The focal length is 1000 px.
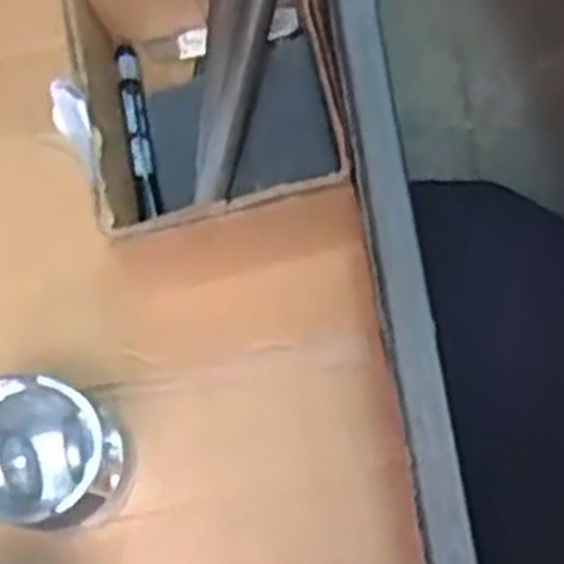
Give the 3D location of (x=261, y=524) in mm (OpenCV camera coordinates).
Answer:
(-12, 151, 621)

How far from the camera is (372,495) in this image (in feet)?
2.048

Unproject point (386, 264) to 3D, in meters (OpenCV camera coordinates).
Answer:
(0.049, -0.008, 0.466)

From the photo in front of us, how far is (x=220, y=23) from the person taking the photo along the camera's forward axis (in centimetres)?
67.0

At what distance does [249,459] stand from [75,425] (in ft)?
0.358

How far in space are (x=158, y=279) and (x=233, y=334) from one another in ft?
0.195

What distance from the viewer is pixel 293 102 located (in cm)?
68.7

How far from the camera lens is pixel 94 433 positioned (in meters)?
0.586

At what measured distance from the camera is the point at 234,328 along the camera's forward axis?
0.658 meters

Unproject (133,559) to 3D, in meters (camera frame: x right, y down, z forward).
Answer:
(-0.090, 0.172, 0.627)

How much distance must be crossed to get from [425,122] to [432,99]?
0.090 ft

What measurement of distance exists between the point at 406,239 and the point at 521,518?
194mm

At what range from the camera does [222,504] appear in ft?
2.059

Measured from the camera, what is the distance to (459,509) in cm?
42.6

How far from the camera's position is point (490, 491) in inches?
21.92

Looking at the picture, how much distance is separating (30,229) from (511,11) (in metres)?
0.720

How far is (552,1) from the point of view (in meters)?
1.200

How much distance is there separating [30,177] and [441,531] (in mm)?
417
